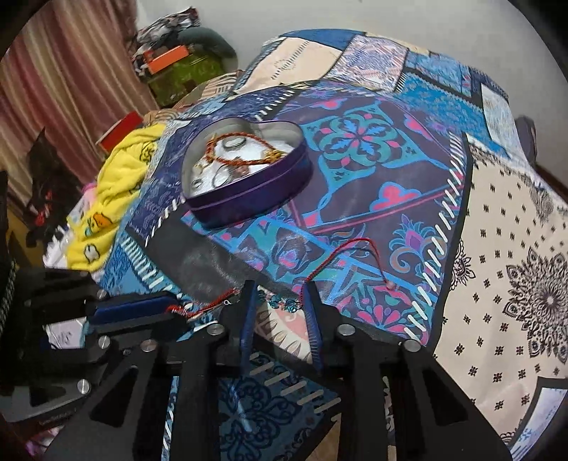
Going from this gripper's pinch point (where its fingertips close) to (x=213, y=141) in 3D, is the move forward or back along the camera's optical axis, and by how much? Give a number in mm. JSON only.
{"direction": "forward", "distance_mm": 31}

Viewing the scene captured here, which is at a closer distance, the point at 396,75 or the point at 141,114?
the point at 396,75

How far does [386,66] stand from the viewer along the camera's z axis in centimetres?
37.0

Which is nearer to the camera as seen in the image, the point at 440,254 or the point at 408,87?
the point at 440,254

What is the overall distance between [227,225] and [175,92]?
1.635 meters

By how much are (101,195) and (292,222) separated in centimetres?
47.8

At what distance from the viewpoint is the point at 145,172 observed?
389mm

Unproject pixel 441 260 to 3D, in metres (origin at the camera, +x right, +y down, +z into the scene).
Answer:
(0.112, 0.018, 0.118)

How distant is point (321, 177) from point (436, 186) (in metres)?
0.093

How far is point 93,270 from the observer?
33.9 cm

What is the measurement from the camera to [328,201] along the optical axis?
0.151 m

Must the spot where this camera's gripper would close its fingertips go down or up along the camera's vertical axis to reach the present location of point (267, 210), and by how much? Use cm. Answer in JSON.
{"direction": "up", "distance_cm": 5.4}

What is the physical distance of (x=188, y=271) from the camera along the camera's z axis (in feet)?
0.445

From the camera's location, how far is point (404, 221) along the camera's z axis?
0.134 metres

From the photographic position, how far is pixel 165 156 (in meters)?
0.282

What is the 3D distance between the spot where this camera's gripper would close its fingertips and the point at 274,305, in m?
0.010

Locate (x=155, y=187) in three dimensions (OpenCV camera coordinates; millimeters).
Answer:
(-132, -51, 208)

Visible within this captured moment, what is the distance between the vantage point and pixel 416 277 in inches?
4.53

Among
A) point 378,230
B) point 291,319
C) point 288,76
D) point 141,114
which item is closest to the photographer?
point 291,319

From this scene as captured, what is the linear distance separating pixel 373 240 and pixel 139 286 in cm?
16.9

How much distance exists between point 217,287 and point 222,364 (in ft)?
0.221

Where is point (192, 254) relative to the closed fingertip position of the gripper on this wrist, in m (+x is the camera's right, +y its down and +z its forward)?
(-0.060, -0.023, 0.015)

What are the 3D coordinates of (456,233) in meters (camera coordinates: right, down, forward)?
(0.131, -0.001, 0.120)

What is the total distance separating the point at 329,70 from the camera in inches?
16.26

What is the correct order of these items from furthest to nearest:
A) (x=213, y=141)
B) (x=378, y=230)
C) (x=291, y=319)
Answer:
(x=213, y=141)
(x=378, y=230)
(x=291, y=319)

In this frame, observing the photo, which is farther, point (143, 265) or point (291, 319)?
point (143, 265)

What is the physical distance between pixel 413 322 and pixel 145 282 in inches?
7.02
